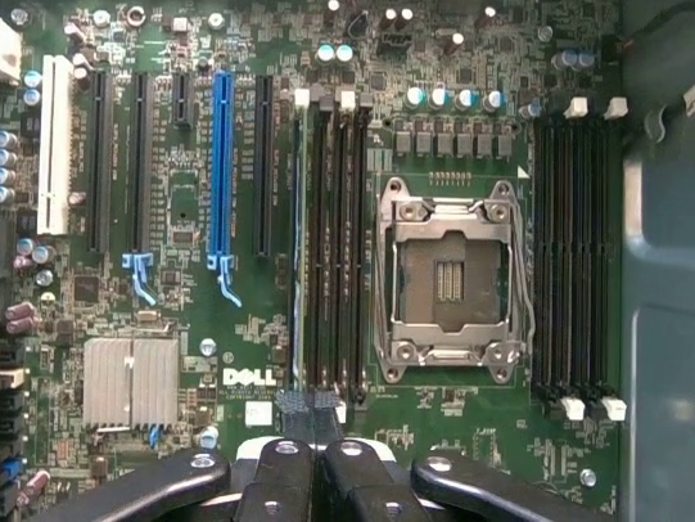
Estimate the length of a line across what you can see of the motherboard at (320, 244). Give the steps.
Actual size ~ 30.4 cm
Opposite edges: (18, 244), (615, 244)
Size in pixels = 615 - 18 = 597 px
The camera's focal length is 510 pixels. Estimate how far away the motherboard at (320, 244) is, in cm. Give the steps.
Depth = focal length * actual size / size in pixels = 510 * 30.4 / 597 = 26.0 cm
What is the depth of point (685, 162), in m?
0.229
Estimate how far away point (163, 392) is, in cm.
24.8
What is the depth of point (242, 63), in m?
0.261
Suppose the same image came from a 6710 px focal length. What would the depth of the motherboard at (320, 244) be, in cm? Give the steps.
Depth = focal length * actual size / size in pixels = 6710 * 30.4 / 597 = 341.7 cm
